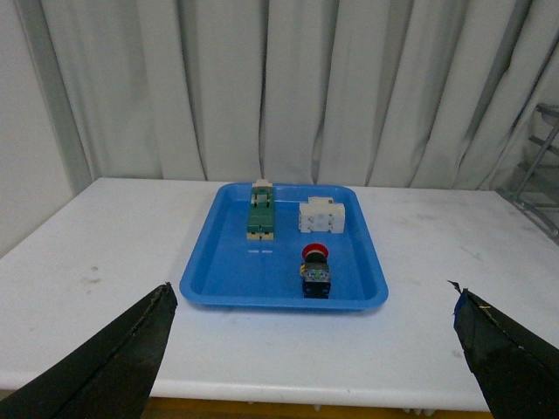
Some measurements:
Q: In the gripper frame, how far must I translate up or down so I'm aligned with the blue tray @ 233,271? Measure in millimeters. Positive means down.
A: 255
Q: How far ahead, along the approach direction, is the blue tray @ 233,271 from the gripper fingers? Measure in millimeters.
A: 321
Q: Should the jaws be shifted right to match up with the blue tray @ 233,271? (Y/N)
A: N.
